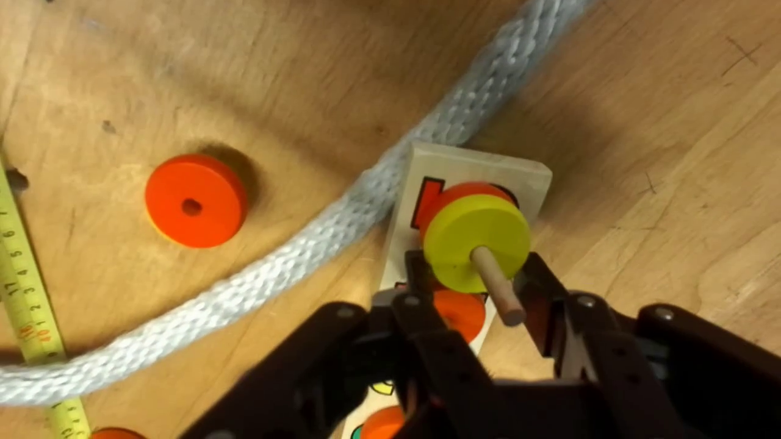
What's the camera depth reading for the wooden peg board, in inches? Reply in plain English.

Depth: 6.3in.

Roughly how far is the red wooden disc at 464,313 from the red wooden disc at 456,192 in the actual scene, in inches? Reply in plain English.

Straight line: 1.9in.

